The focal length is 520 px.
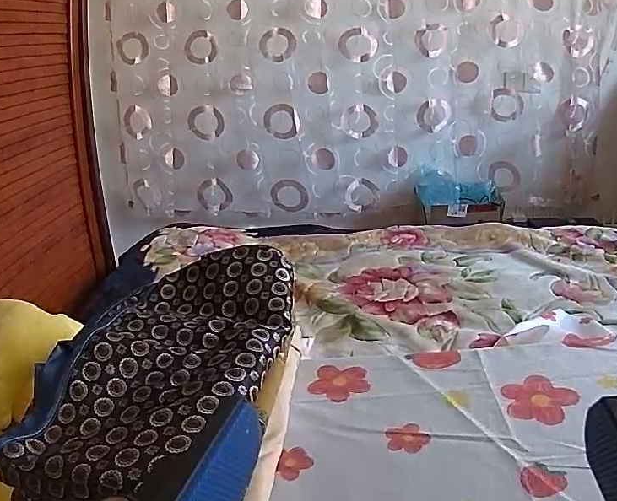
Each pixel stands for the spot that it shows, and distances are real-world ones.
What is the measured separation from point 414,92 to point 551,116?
58.8cm

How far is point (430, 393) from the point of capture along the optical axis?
16.36 inches

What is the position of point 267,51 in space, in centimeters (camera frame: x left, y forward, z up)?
(18.8, 199.0, 79.1)

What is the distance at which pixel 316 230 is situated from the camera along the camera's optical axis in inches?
64.05

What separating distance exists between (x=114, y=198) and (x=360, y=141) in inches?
44.61

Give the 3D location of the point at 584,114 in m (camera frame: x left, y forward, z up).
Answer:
(-1.141, 1.930, 0.598)

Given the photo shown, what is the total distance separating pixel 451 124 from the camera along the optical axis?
2.034 m

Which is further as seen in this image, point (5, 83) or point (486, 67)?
point (486, 67)

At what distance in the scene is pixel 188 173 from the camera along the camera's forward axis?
2194mm

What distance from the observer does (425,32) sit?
1.912 m

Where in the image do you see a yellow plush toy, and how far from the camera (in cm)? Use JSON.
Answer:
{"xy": [4, 356], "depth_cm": 51.0}

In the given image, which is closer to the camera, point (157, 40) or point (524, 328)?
point (524, 328)

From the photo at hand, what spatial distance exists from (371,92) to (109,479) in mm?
1944

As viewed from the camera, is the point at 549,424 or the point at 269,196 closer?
the point at 549,424

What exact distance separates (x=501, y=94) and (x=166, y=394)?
198.2 centimetres

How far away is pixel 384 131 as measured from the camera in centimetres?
207.3

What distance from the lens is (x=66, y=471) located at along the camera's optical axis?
27.7 centimetres

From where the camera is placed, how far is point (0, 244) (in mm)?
883
